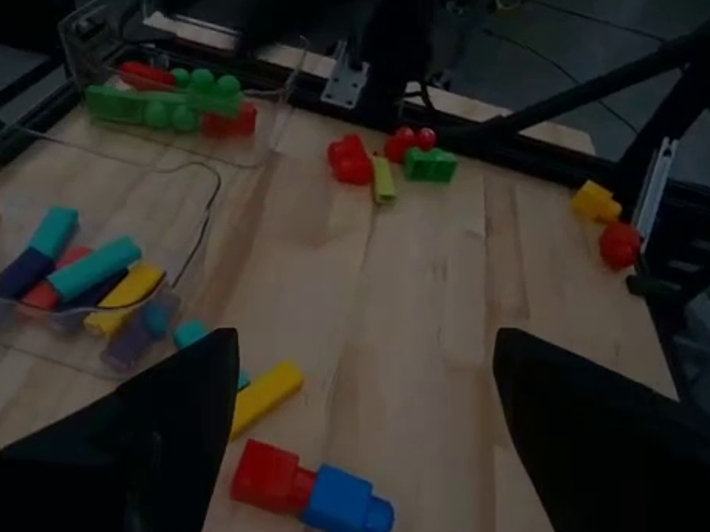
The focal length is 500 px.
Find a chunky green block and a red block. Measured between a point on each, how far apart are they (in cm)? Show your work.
Chunky green block: at (119, 254), depth ≈ 42.8 cm
Red block: at (271, 481), depth ≈ 32.9 cm
Difference in the image plane ≈ 20.8 cm
Depth difference = 42.8 - 32.9 = 9.9 cm
Straight-line distance = √(difference in the image plane² + depth difference²) = √(20.8² + 9.9²) = 23.0 cm
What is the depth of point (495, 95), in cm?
285.8
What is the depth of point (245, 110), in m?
0.610
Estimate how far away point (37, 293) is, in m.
0.400
